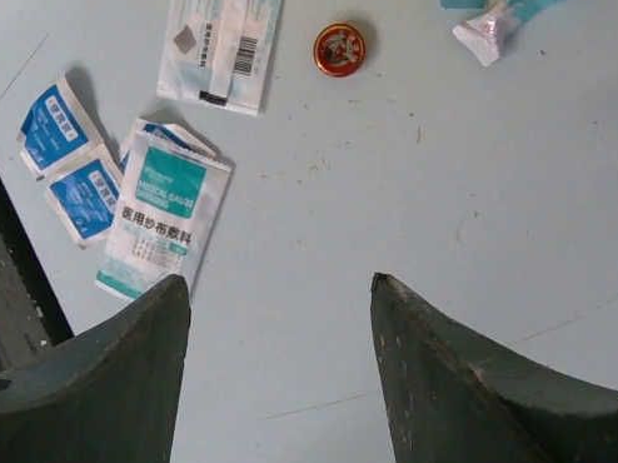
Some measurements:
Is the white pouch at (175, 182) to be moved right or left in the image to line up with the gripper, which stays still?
right
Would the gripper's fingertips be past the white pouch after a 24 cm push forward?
Yes
